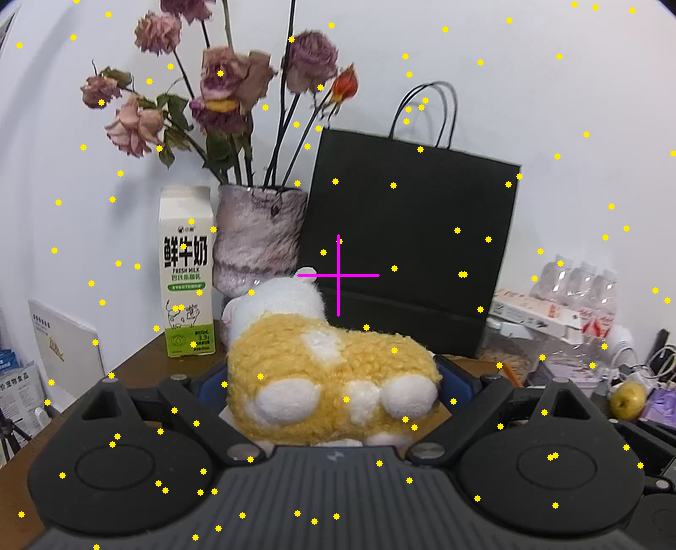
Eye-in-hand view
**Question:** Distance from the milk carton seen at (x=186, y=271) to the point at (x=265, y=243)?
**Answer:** 0.109 m

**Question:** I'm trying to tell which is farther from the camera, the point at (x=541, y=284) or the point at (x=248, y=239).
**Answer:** the point at (x=541, y=284)

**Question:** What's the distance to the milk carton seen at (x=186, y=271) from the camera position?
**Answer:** 0.369 m

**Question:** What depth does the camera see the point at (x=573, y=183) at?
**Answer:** 0.399 m

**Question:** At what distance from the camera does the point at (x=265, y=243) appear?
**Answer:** 0.378 m

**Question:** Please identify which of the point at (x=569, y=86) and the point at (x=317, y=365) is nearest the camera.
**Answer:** the point at (x=317, y=365)

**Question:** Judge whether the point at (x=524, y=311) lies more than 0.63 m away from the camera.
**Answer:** no

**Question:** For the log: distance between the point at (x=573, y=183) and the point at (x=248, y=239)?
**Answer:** 0.517 m

